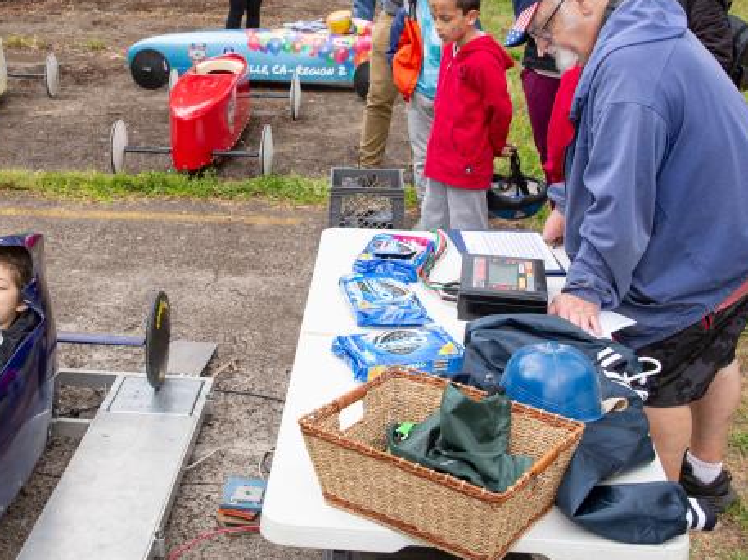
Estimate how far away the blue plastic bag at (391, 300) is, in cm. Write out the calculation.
Opposite edges: (340, 279), (431, 320)
Actual size ≈ 31.1 cm
Size in pixels = √((431 - 340)² + (320 - 279)²) = 100 px
Focal length ≈ 1170 px
Depth = focal length · actual size / size in pixels = 1170 · 31.1 / 100 = 363.9 cm
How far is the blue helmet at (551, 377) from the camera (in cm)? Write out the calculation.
Opposite edges: (500, 378), (603, 410)
Actual size ≈ 24.8 cm
Size in pixels = √((603 - 500)² + (410 - 378)²) = 108 px
Depth = focal length · actual size / size in pixels = 1170 · 24.8 / 108 = 268.7 cm
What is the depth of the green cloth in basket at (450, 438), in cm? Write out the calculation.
Opposite edges: (392, 426), (523, 476)
Actual size ≈ 30.0 cm
Size in pixels = √((523 - 392)² + (476 - 426)²) = 140 px
Depth = focal length · actual size / size in pixels = 1170 · 30.0 / 140 = 250.7 cm
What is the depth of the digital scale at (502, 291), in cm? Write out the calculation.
Opposite edges: (458, 286), (547, 287)
Actual size ≈ 26.3 cm
Size in pixels = √((547 - 458)² + (287 - 286)²) = 89 px
Depth = focal length · actual size / size in pixels = 1170 · 26.3 / 89 = 345.7 cm
